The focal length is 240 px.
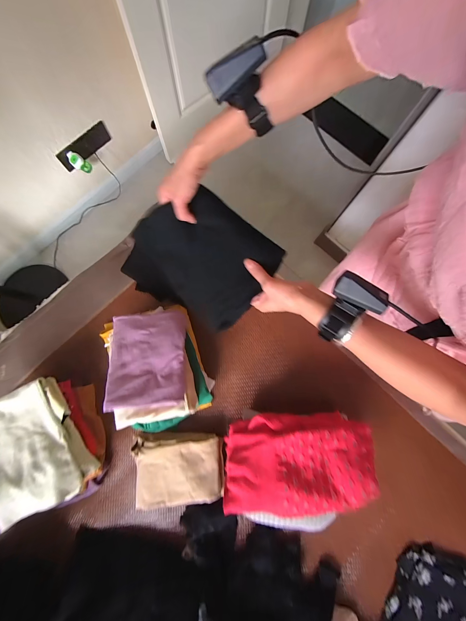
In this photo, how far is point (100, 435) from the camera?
0.57 m

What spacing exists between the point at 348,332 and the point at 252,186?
3.250 ft

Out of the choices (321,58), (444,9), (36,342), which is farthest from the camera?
(36,342)

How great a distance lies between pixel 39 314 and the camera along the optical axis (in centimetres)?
64.6

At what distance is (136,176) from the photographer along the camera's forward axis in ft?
4.10

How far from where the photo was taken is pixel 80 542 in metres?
0.61

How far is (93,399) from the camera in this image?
0.59 metres

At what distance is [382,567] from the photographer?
1.753 feet

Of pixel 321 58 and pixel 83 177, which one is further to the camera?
pixel 83 177

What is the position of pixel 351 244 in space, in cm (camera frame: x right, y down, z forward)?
(53.3, -29.7, 107.1)

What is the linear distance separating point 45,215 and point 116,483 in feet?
3.78

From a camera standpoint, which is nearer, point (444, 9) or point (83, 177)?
point (444, 9)

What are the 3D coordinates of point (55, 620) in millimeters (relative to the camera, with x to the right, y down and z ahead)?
(-379, 661, 493)

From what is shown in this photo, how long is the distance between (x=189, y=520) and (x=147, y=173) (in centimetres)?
148.9

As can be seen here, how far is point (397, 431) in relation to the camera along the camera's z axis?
2.302 feet

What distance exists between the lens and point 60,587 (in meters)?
0.54

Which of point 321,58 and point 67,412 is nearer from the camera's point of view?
point 321,58

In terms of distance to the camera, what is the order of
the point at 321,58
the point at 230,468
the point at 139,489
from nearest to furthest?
1. the point at 321,58
2. the point at 230,468
3. the point at 139,489

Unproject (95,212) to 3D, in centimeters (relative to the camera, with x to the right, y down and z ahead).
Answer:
(-71.8, -51.1, 121.4)

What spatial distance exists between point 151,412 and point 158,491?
211 mm

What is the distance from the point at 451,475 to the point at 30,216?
176.4cm

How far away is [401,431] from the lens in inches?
27.69

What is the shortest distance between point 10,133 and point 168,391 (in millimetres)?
1080
